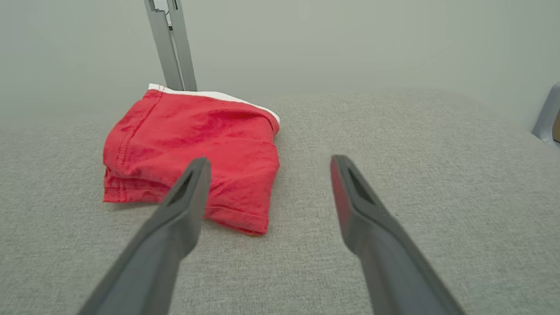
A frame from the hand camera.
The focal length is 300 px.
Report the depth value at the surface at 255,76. I'd estimate 0.739 m.
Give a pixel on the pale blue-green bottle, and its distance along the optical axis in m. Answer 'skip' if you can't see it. skip
